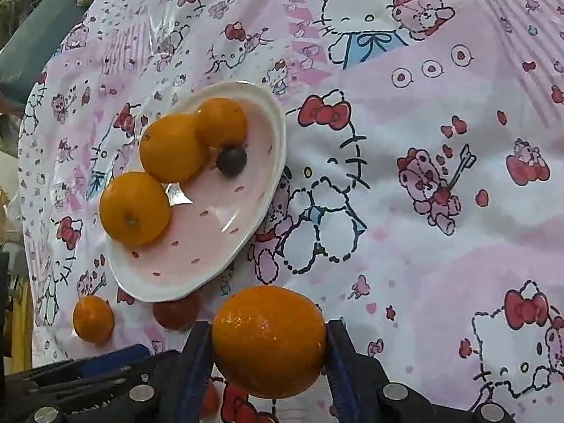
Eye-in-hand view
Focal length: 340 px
A box must be placed so both the mandarin near (172, 153) and the orange near (268, 331) are to its right in the image. Which one should it sit just beside, the orange near (268, 331) or the mandarin near (172, 153)?
A: the mandarin B: the orange
Answer:
A
Which edge of the photo, left or right, is the mandarin near (172, 153) farther from?
A: right B: left
Answer:
A
Measuring distance in pixels from the image's bottom edge, which of the orange near (268, 331) or the mandarin near (172, 153) is farther?
A: the mandarin B: the orange
Answer:
A
With pixel rows counted downward from the top edge, which has the smaller row number, the orange near (268, 331) or the mandarin near (172, 153)?
A: the mandarin B: the orange
Answer:
A
A robot ignoring depth compares the image sizes of the orange near (268, 331) and the mandarin near (172, 153). Would it overestimate or underestimate the true size of the orange near (268, 331) relative to the mandarin near (172, 153)?
A: overestimate B: underestimate
Answer:
A
